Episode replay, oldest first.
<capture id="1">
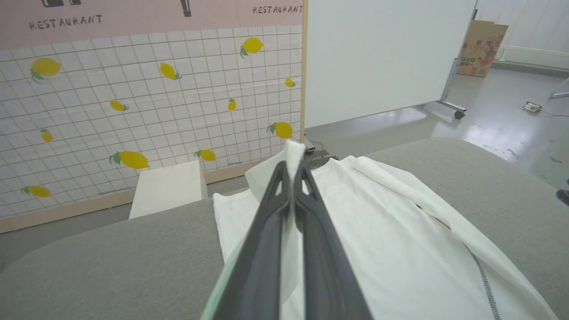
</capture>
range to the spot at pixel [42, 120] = 64.8 centimeters
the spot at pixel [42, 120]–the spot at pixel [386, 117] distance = 170.2 centimeters
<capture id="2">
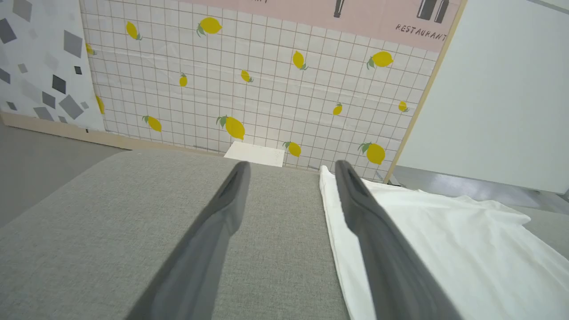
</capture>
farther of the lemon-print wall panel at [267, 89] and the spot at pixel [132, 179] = the lemon-print wall panel at [267, 89]
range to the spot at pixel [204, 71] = 81.9 centimeters
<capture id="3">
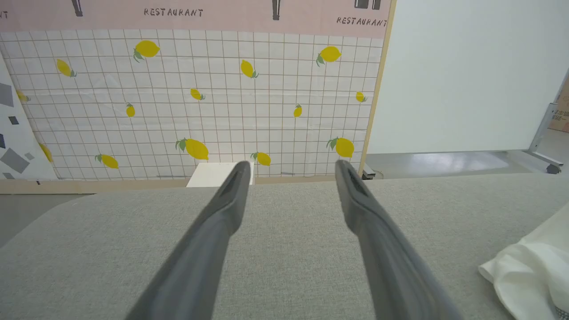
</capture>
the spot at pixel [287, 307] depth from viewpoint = 19.3 centimeters
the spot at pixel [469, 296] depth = 20.0 centimeters
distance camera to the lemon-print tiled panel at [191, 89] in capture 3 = 76.6 centimeters
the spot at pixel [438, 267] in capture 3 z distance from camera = 23.0 centimeters
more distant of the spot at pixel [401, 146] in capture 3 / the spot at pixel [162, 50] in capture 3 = the spot at pixel [401, 146] in capture 3
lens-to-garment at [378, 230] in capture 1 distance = 35.9 centimeters
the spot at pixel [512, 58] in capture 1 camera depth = 235.5 centimeters
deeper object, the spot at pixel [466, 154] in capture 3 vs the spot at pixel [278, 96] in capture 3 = the spot at pixel [466, 154] in capture 3
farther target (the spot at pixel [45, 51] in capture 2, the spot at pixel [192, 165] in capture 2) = the spot at pixel [45, 51] in capture 2
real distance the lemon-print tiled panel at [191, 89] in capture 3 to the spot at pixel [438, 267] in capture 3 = 80.1 centimeters
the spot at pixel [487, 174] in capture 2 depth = 112.8 centimeters
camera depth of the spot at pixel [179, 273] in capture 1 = 31.5 centimeters
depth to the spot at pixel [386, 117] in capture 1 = 150.2 centimeters
